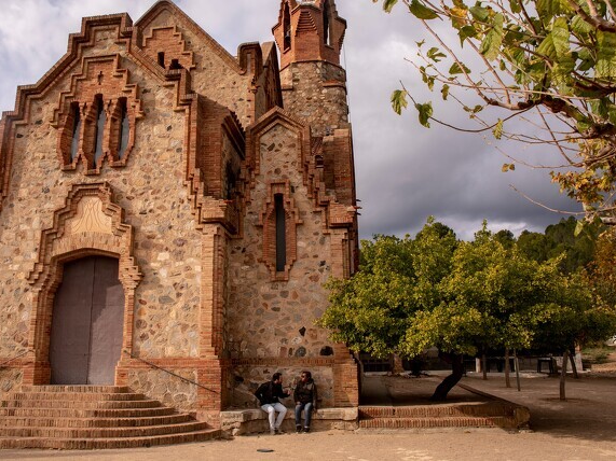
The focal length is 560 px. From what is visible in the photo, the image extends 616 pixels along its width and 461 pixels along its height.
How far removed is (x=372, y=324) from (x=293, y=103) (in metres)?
16.8

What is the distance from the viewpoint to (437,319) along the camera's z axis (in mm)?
11821

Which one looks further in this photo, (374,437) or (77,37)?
(77,37)

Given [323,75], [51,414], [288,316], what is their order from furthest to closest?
1. [323,75]
2. [288,316]
3. [51,414]

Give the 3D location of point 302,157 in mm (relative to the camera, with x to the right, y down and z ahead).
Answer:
(-156, -2019, 15599)

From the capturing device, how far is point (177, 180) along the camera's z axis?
14.7 m

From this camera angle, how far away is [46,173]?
49.9 feet

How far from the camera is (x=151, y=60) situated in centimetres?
1563

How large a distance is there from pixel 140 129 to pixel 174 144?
112cm

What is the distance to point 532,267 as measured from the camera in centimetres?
1336

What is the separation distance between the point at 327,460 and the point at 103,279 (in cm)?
805

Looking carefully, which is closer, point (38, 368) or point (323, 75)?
point (38, 368)

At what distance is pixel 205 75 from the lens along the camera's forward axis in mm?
19519

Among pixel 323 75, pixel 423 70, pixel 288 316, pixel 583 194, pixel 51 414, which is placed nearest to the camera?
pixel 423 70

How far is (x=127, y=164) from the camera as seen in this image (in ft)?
49.2

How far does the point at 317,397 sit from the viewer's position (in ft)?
45.4

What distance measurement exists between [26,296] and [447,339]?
1050cm

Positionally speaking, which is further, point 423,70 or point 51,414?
point 51,414

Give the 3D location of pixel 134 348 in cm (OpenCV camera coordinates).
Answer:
(-425, 289, 1360)

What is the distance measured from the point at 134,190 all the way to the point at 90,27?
5.27 m

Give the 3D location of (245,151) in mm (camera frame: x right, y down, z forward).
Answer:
(-1794, -2267, 16022)

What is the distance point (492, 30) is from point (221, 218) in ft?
33.7

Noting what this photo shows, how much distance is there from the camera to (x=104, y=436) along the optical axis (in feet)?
36.9
